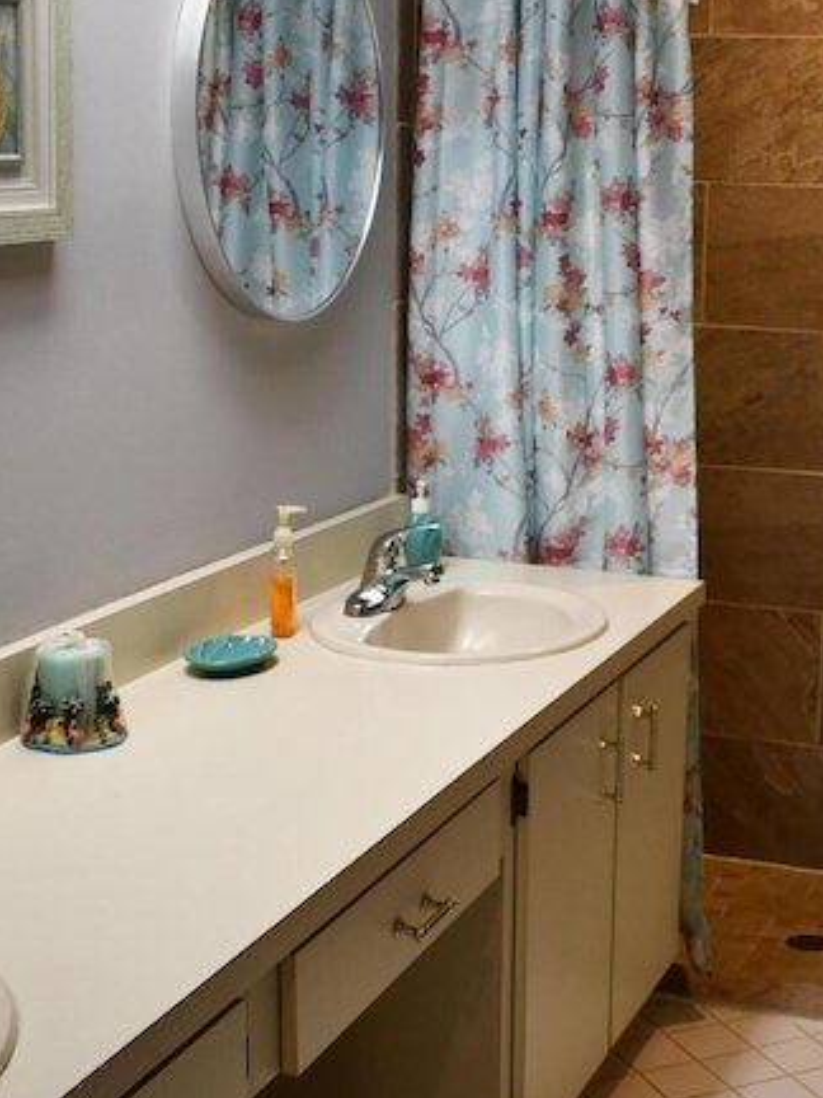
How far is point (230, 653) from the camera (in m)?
2.53
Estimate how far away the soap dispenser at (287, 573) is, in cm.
271.7
